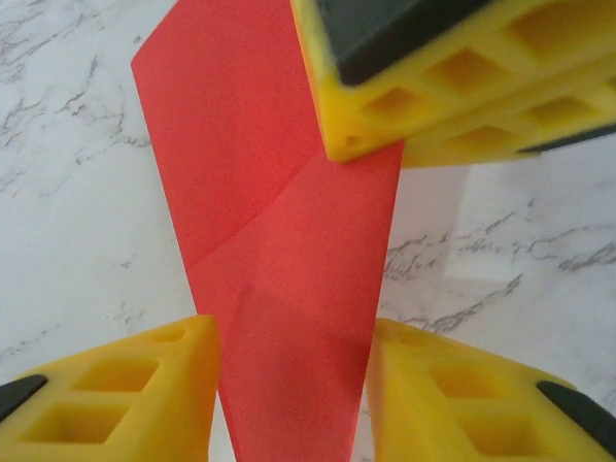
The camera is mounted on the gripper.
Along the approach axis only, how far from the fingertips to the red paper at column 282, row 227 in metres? 0.023 m
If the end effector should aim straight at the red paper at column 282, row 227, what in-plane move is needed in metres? 0.003 m left, then 0.017 m up
